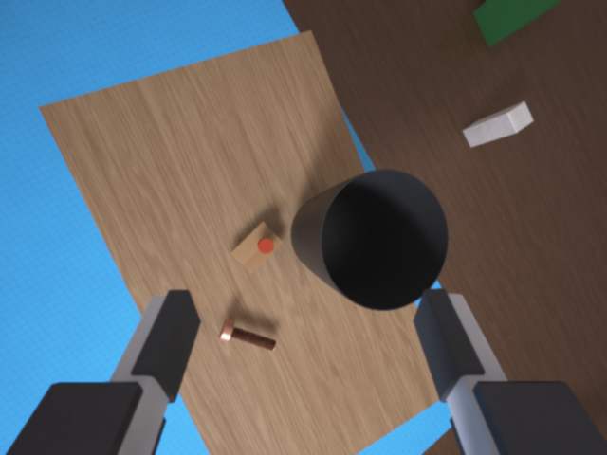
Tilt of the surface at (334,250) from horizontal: 0°
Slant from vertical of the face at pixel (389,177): 1°
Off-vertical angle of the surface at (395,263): 2°
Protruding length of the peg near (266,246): 2 centimetres
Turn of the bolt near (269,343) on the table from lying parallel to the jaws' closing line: 24°
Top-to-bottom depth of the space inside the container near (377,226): 17 centimetres
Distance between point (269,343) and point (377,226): 23 centimetres
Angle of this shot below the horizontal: 76°
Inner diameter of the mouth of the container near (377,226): 14 centimetres
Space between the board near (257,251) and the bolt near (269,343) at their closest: 7 centimetres
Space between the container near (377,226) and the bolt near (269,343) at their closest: 11 centimetres
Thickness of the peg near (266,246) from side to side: 2 centimetres
